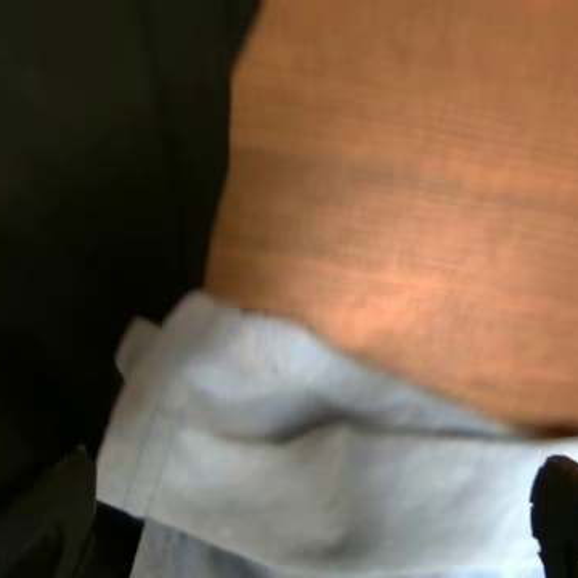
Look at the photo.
Should a person facing the camera turn left to look at the large black garment at (15, 121)? Return JSON.
Answer: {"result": "no"}
Which side of the frame, right or left, is free of the large black garment at (15, 121)? Return JSON.
Answer: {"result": "right"}
